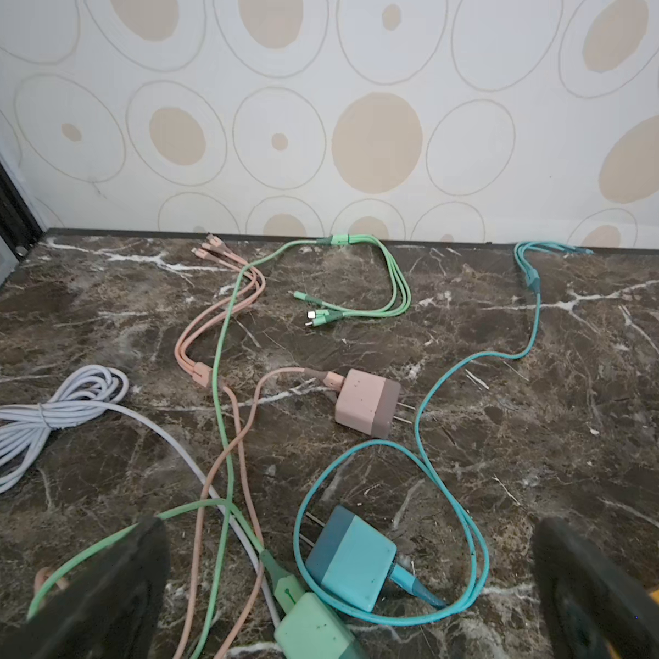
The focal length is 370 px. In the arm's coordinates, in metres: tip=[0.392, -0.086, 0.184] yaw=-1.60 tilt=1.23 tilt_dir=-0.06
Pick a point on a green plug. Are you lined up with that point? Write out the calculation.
Green plug: at (313, 627)
Where the gripper would land if lowered straight down: (326, 626)
Error right in the picture ≈ -0.007 m
Error up in the picture ≈ 0.000 m
Picture right, in the arm's axes = (cos(yaw), sin(yaw)) = (cos(-1.60), sin(-1.60)) = (-0.029, -1.000)
Picture up, in the arm's axes = (-sin(yaw), cos(yaw)) = (1.000, -0.029)
Move = error right * picture right + error up * picture up = -0.007 * (-0.029, -1.000) + 0.000 * (1.000, -0.029) = (0.000, 0.007) m
Goal = tip + move = (0.392, -0.086) + (0.000, 0.007) = (0.392, -0.079) m
Distance to move = sqrt(0.000^2 + 0.007^2) = 0.007 m
Lined up (within 0.02 m)? 0.007 < 0.02, so yes
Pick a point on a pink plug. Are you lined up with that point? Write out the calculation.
Pink plug: at (367, 402)
Where the gripper would land if lowered straight down: (326, 626)
Error right in the picture ≈ 0.028 m
Error up in the picture ≈ 0.135 m
Picture right, in the arm's axes = (cos(yaw), sin(yaw)) = (cos(-1.60), sin(-1.60)) = (-0.029, -1.000)
Picture up, in the arm's axes = (-sin(yaw), cos(yaw)) = (1.000, -0.029)
Move = error right * picture right + error up * picture up = 0.028 * (-0.029, -1.000) + 0.135 * (1.000, -0.029) = (0.134, -0.032) m
Goal = tip + move = (0.392, -0.086) + (0.134, -0.032) = (0.526, -0.118) m
Distance to move = sqrt(0.134^2 + (-0.032)^2) = 0.138 m
Lined up (within 0.02 m)? 0.138 >= 0.02, so no
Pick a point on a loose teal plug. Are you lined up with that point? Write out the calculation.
Loose teal plug: at (353, 562)
Where the gripper would land if lowered straight down: (326, 626)
Error right in the picture ≈ 0.015 m
Error up in the picture ≈ 0.031 m
Picture right, in the arm's axes = (cos(yaw), sin(yaw)) = (cos(-1.60), sin(-1.60)) = (-0.029, -1.000)
Picture up, in the arm's axes = (-sin(yaw), cos(yaw)) = (1.000, -0.029)
Move = error right * picture right + error up * picture up = 0.015 * (-0.029, -1.000) + 0.031 * (1.000, -0.029) = (0.031, -0.016) m
Goal = tip + move = (0.392, -0.086) + (0.031, -0.016) = (0.423, -0.102) m
Distance to move = sqrt(0.031^2 + (-0.016)^2) = 0.035 m
Lined up (within 0.02 m)? 0.035 >= 0.02, so no
